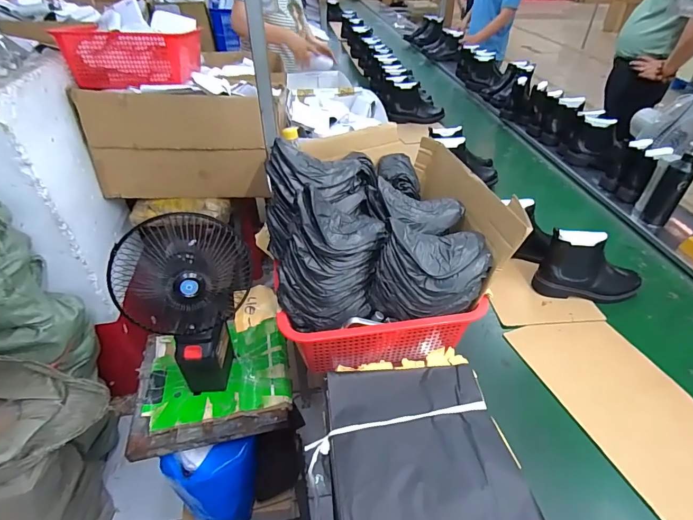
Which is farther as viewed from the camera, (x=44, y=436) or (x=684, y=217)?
(x=684, y=217)

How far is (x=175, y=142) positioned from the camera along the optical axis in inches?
51.97

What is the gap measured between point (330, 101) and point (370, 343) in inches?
50.87

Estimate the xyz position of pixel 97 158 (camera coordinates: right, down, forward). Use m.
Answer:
(-0.783, -0.318, 1.303)

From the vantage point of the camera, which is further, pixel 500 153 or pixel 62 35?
pixel 500 153

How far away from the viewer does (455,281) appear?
627 mm

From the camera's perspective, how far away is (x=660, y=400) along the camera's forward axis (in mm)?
732

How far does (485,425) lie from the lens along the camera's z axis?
57.6 cm

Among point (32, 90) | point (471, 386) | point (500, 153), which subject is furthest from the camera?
point (500, 153)

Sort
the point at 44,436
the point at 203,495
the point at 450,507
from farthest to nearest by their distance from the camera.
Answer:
the point at 44,436 > the point at 203,495 > the point at 450,507

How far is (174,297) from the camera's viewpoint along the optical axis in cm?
62.5

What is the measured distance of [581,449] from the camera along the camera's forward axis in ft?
2.115

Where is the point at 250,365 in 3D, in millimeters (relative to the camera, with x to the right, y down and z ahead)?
(-215, 239, 892)

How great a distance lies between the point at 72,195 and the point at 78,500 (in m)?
0.873

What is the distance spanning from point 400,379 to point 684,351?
2.251 feet

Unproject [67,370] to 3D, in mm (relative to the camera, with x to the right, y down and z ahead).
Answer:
(-800, 319, 1166)

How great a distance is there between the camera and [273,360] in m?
0.895

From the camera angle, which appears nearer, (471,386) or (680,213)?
(471,386)

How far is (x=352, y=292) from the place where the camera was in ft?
2.215

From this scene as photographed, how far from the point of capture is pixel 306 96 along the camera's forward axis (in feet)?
5.701

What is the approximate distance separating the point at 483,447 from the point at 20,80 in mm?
1344

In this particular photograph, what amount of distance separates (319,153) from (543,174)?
42.30 inches

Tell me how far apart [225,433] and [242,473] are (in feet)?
0.466
